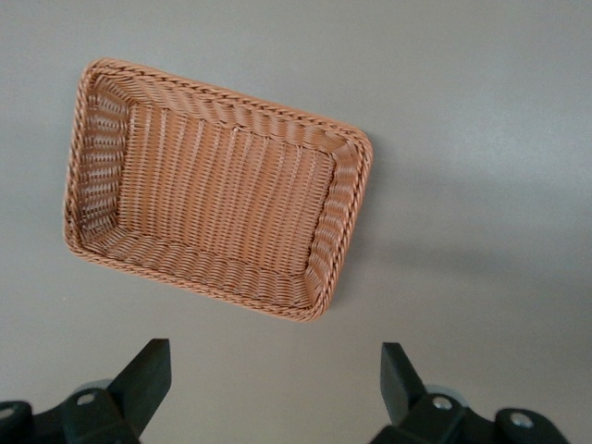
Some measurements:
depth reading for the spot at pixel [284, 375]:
0.540 m
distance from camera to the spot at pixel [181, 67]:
0.453 m
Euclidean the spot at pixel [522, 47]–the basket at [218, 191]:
0.416 m
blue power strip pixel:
blue power strip not visible
